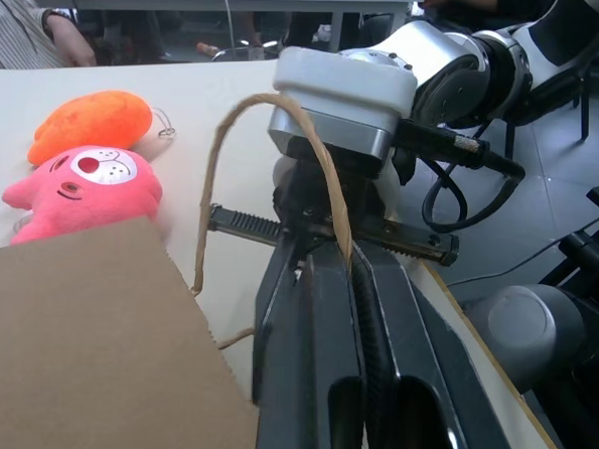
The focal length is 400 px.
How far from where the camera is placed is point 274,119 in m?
0.136

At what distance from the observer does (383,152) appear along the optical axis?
131mm

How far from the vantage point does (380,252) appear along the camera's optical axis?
0.269 ft

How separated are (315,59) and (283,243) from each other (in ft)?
0.213

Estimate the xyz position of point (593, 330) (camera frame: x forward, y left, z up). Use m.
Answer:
(0.352, -0.268, -0.097)

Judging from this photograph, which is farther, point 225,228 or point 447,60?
point 447,60

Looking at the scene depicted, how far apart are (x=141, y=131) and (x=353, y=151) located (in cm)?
30.4

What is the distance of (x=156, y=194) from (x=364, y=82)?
22.0 centimetres

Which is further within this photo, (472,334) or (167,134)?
(167,134)

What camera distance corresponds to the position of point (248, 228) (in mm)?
164

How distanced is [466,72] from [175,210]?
24.1cm

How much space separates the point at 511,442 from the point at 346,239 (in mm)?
187

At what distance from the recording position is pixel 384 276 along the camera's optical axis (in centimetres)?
7.2

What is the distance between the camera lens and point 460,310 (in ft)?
0.871

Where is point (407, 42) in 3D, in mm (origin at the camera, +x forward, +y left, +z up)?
(259, -71, 121)

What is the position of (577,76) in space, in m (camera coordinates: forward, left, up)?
(0.308, -0.221, 0.119)

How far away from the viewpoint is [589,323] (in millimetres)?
356

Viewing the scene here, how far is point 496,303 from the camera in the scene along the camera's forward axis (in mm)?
410

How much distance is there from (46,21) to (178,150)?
27.76 inches

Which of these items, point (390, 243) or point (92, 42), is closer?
point (390, 243)

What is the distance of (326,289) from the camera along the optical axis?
0.227 ft

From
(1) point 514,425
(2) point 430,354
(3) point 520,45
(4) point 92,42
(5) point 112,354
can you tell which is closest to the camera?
(2) point 430,354

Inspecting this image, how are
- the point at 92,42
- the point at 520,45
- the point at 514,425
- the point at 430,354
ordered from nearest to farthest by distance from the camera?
the point at 430,354
the point at 514,425
the point at 520,45
the point at 92,42
